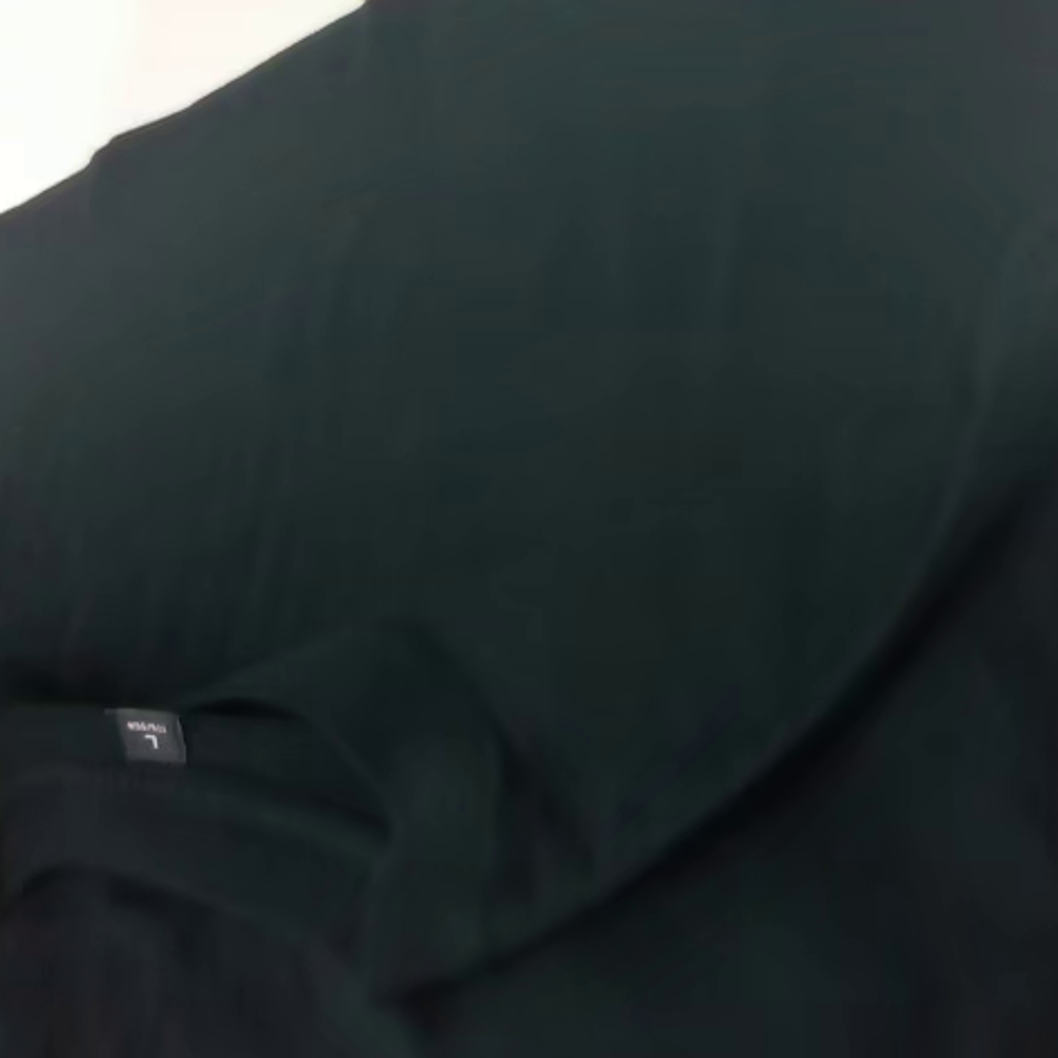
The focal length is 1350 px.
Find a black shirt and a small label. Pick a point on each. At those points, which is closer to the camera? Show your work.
Black shirt: pixel (675, 476), depth ≈ 31.4 cm
Small label: pixel (153, 738), depth ≈ 35.4 cm
Compare the depths: 31.4 < 35.4
Answer: black shirt
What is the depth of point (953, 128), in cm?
32.1
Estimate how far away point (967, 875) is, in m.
0.228
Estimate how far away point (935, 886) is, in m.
0.230
